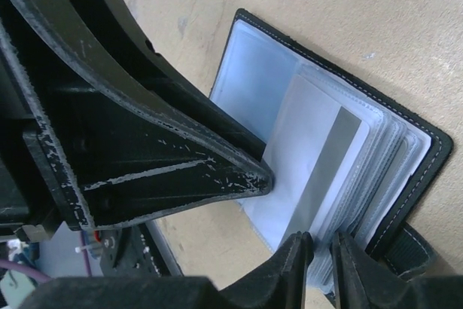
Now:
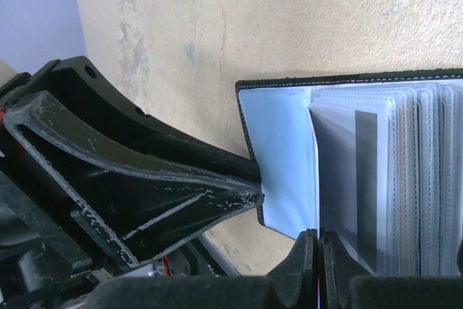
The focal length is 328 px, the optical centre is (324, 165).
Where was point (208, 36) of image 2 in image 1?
[204, 18]
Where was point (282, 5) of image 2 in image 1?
[279, 16]
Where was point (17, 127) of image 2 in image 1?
out of view
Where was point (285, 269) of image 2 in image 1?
on the gripper
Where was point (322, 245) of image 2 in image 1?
on the gripper
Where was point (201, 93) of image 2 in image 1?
[181, 69]
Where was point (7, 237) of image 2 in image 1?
out of view
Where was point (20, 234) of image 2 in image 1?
out of view
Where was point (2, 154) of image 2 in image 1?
out of view
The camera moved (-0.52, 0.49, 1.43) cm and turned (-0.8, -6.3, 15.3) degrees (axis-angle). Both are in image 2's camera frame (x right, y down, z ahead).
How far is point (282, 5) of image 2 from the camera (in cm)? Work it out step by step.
Match in image 1: (279, 16)
Lens distortion: small
Corrected for the turn = (279, 16) rotated by (0.8, 6.3, -15.3) degrees = (277, 25)
Parallax in y = 25 - 5 = 20 px
Pixels from centre = 25 - 165 = -140 px
Depth = (focal length * move down - pixels from centre * move ahead) / parallax = (328 * 0.49 - (-140) * 1.43) / 20 = (160.72 - (-200.2)) / 20 = 360.92 / 20 = 18.0 cm
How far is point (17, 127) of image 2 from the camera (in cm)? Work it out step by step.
Match in image 1: out of view, so can't triangulate
Depth by eye: about 12.9 cm
